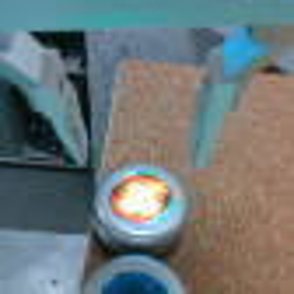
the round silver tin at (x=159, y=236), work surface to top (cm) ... 3.9
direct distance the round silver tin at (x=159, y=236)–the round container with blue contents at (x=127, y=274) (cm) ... 3.6
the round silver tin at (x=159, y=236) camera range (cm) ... 24.5
